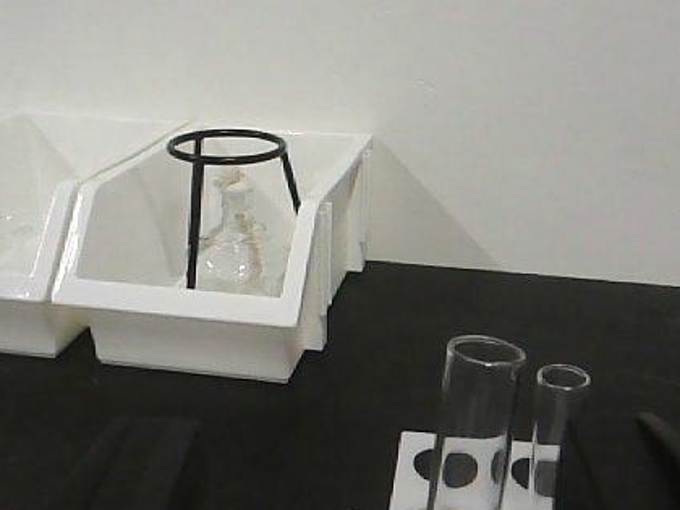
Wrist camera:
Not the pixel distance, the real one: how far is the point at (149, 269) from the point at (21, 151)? 7.4 in
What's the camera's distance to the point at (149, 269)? 23.9 in
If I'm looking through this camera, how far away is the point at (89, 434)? 18.2 in
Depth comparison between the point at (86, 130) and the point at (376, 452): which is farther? The point at (86, 130)
